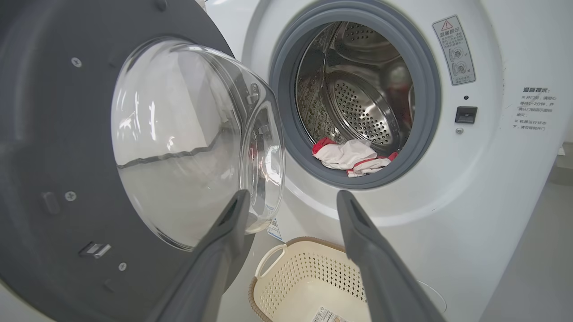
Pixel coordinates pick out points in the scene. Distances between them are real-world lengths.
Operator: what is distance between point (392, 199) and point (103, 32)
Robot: 42.8 centimeters.
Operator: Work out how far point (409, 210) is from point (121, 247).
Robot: 38.4 centimeters.
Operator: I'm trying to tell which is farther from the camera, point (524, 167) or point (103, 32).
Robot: Point (524, 167).
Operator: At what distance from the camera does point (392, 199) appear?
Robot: 37.3 centimeters.
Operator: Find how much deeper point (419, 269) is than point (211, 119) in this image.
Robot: 10.9 centimeters.
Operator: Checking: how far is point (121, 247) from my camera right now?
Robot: 18.2 centimeters.
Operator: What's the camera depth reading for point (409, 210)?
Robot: 35.4 centimeters.
